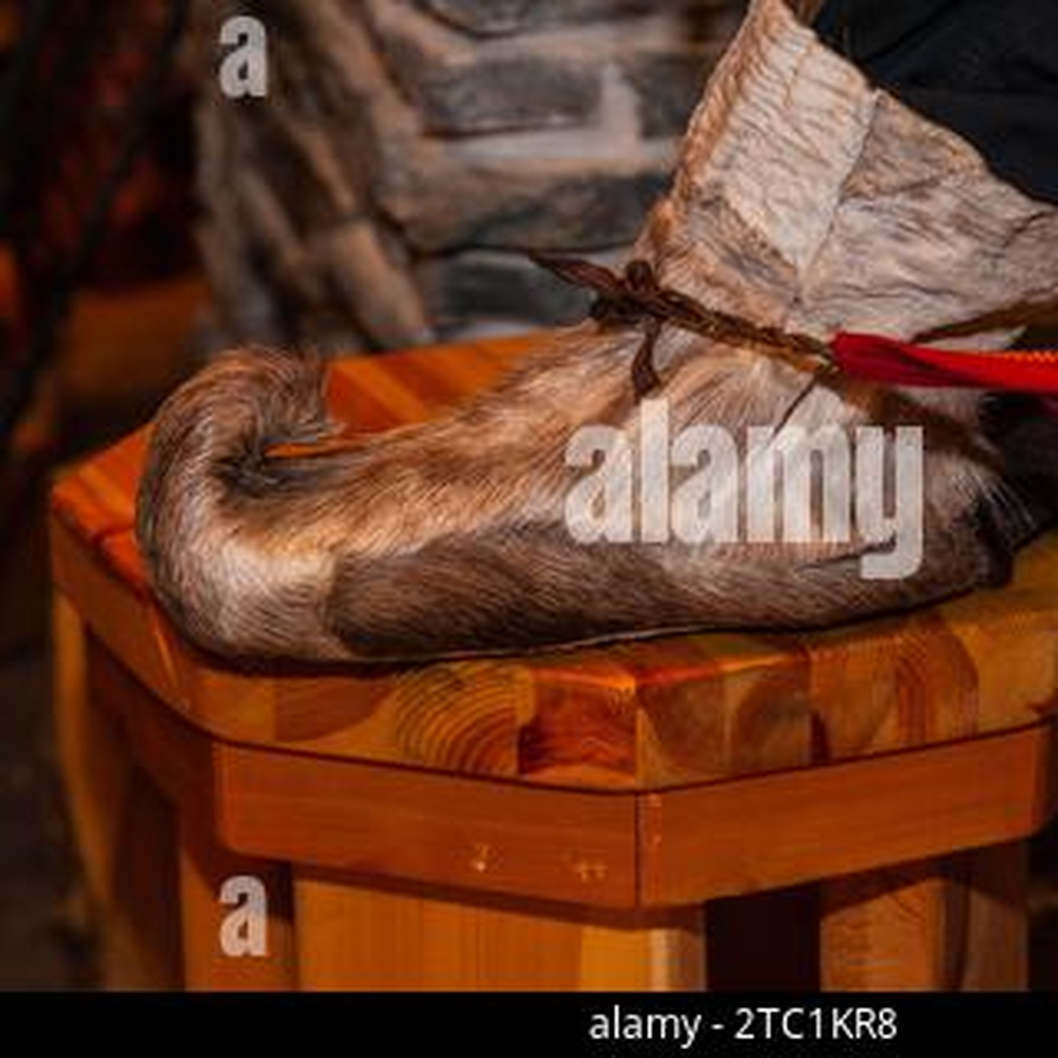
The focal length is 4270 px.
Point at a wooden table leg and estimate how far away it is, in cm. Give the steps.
Position in the image: (484, 940)
Opposite edges: (295, 927), (702, 957)
Apparent size = √((702 - 295)² + (957 - 927)²) = 408 px
Real size ≈ 13.4 cm
Depth = focal length × real size / apparent size = 4270 × 13.4 / 408 = 140.2 cm
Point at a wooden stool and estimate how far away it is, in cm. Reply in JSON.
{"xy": [590, 768], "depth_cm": 132.9}
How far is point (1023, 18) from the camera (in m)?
1.25
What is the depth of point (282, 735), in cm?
136.1
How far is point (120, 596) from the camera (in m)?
1.42
